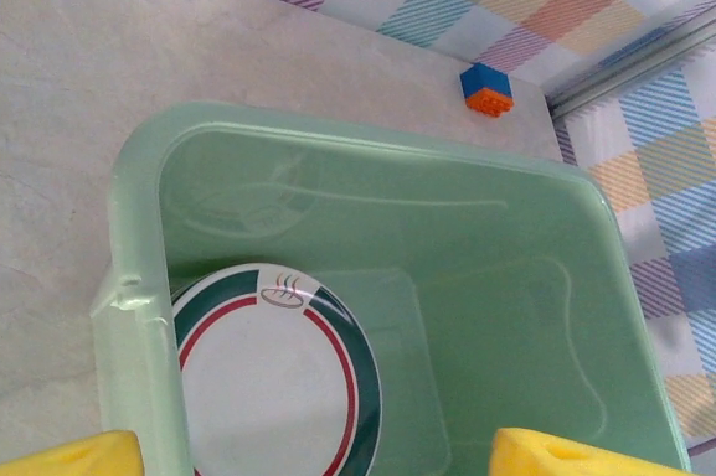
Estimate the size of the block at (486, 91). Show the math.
Real size: about 6.9 cm
Opposite edges: (481, 65), (492, 116)
Size in the image = sqrt((492 - 481)^2 + (116 - 65)^2) = 52 px
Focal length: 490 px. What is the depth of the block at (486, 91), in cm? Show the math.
Depth = focal length * real size / size in the image = 490 * 6.9 / 52 = 65.0 cm
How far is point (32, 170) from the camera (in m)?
0.32
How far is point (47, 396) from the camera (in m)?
0.29
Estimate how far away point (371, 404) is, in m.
0.36
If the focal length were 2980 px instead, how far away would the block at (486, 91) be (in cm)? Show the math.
Depth = focal length * real size / size in the image = 2980 * 6.9 / 52 = 395.4 cm
